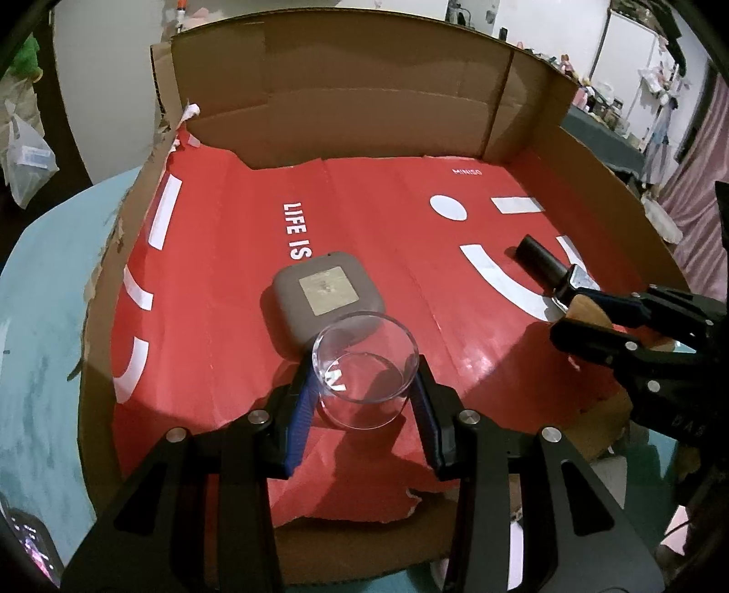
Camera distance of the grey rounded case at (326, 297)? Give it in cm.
12.9
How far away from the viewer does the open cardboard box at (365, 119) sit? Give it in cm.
20.6
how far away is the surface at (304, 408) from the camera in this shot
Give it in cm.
8.8
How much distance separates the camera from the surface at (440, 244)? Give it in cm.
18.3
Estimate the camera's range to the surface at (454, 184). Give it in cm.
23.2
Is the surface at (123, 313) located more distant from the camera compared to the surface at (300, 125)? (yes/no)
no
